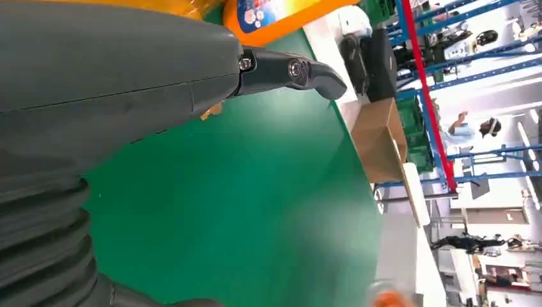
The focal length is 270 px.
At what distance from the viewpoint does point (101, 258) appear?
0.26m

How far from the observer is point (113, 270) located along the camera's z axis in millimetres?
263

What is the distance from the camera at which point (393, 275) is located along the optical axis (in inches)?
57.17
